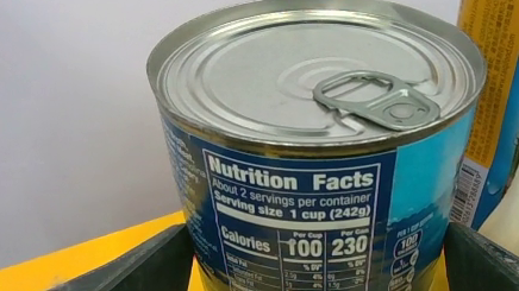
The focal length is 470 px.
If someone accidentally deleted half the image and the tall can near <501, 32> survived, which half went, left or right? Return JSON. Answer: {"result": "left"}
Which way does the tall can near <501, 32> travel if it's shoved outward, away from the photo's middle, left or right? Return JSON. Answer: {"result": "right"}
